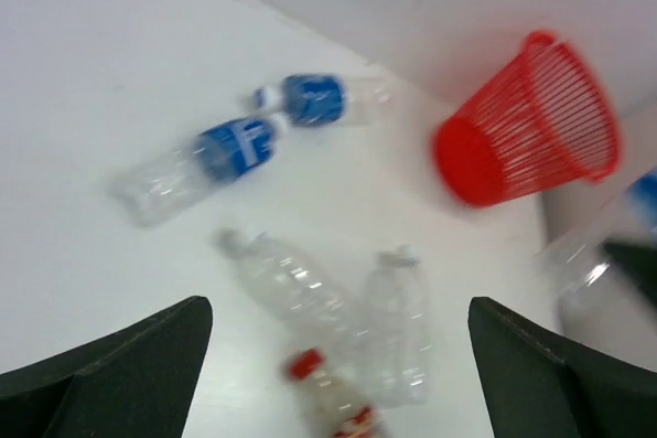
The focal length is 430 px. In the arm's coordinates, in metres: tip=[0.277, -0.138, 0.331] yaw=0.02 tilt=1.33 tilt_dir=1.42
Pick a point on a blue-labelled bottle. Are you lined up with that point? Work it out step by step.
Blue-labelled bottle: at (170, 183)
Where the gripper would land if lowered vertically: (150, 388)
Error right in the picture: about -0.015 m (as if seen from straight overhead; perspective puts the point's pixel right of the landing spot)
Error up in the picture: about 0.214 m
Picture right, in the arm's axes = (cos(yaw), sin(yaw)) = (cos(0.02), sin(0.02)) = (1.000, 0.020)
Picture up, in the arm's axes = (-sin(yaw), cos(yaw)) = (-0.020, 1.000)
Move = error right * picture right + error up * picture up = -0.015 * (1.000, 0.020) + 0.214 * (-0.020, 1.000) = (-0.019, 0.214) m
Target = tip + move = (0.277, -0.138) + (-0.019, 0.214) = (0.258, 0.076) m
Length of the move = sqrt((-0.019)^2 + 0.214^2) = 0.215 m
Lined up (within 0.02 m)? 0.215 >= 0.02, so no
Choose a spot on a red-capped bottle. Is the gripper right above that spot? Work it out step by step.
Red-capped bottle: at (348, 415)
Where the gripper would land if lowered vertically: (150, 388)
Error right in the picture: about 0.194 m
Error up in the picture: about -0.022 m
Picture right, in the arm's axes = (cos(yaw), sin(yaw)) = (cos(0.02), sin(0.02)) = (1.000, 0.020)
Picture up, in the arm's axes = (-sin(yaw), cos(yaw)) = (-0.020, 1.000)
Move = error right * picture right + error up * picture up = 0.194 * (1.000, 0.020) + (-0.022) * (-0.020, 1.000) = (0.194, -0.018) m
Target = tip + move = (0.277, -0.138) + (0.194, -0.018) = (0.471, -0.156) m
Length of the move = sqrt(0.194^2 + (-0.018)^2) = 0.195 m
Lined up (within 0.02 m)? 0.195 >= 0.02, so no
